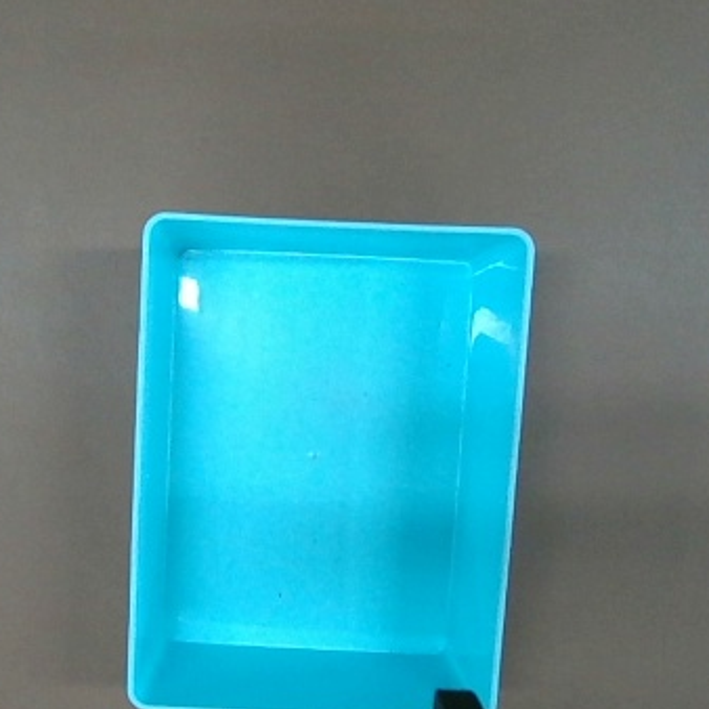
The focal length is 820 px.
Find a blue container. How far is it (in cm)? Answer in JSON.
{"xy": [332, 368], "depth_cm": 60.9}
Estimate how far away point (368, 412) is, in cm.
61.1
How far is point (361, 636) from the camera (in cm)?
62.9
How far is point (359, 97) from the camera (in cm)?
59.0
